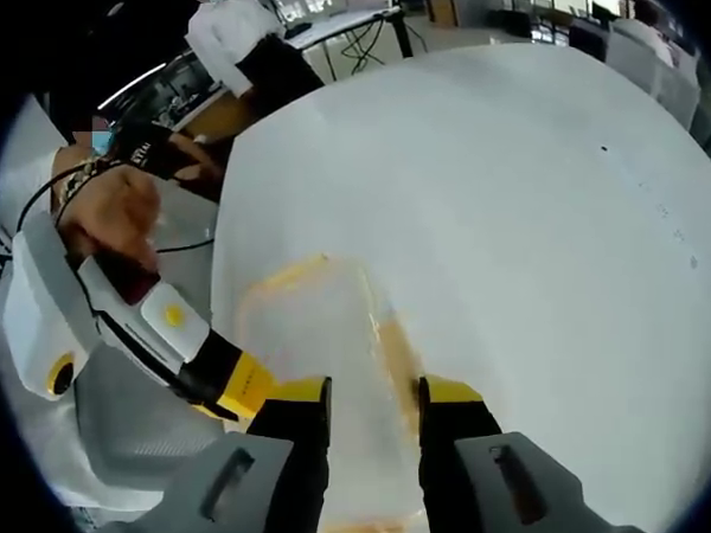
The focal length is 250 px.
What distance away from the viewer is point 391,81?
1.344 feet

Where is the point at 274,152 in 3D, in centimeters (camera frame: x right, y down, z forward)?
(-14.8, -20.5, 40.3)

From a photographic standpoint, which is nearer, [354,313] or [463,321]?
[463,321]

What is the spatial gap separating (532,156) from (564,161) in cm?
4.6

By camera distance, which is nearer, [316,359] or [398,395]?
[398,395]

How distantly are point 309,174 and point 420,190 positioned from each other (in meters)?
0.16

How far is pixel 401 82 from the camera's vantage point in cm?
39.5

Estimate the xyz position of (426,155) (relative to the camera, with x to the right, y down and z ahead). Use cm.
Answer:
(8.3, -13.4, 27.4)

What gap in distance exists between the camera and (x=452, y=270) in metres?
0.20

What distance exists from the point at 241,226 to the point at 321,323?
0.676ft

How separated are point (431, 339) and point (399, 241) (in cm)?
9.6

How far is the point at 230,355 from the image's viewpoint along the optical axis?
3.37 inches

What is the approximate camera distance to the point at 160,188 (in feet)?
1.03

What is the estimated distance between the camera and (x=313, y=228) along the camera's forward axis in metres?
0.28

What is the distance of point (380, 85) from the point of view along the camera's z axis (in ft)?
1.35

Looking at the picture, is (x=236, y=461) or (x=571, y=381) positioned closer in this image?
(x=236, y=461)

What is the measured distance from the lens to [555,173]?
20.5 cm
